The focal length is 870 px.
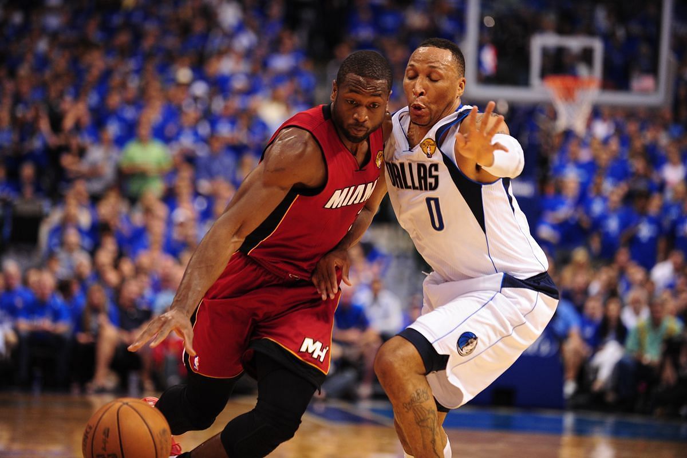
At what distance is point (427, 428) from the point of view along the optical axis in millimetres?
4184

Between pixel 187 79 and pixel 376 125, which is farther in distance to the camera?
pixel 187 79

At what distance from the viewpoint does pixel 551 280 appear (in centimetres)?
479

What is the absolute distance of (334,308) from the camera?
15.7 ft

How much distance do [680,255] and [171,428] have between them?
33.8 feet

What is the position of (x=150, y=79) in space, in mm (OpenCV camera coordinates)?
(-3323, -2582, 15047)

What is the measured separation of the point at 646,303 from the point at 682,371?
154 centimetres

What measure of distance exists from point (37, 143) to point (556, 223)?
27.1 ft

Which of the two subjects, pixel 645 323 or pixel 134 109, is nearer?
pixel 645 323

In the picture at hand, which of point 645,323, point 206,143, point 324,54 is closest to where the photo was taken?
point 645,323

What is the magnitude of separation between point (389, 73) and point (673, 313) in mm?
8442

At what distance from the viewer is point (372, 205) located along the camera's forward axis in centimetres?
518

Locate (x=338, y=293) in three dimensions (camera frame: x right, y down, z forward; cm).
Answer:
(-3, 35, 473)

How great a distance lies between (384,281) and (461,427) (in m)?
4.46

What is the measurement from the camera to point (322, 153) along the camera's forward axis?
4371 mm

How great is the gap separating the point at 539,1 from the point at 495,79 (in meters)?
1.64

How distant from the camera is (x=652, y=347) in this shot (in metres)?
11.4

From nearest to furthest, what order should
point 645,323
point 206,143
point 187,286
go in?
point 187,286 < point 645,323 < point 206,143

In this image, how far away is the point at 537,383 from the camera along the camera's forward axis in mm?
10844

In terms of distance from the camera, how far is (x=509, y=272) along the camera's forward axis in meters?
4.58

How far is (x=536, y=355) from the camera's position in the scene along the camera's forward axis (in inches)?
417

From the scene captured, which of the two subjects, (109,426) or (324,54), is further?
(324,54)

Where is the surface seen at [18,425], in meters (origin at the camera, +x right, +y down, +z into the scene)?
(-2.93, 1.77, 7.85)
